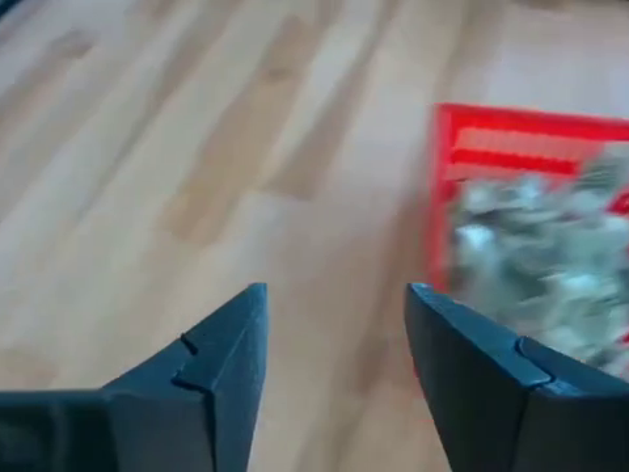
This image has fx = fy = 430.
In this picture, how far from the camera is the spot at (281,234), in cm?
25.3 centimeters.

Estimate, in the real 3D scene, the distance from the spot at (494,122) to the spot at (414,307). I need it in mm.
164 millimeters.

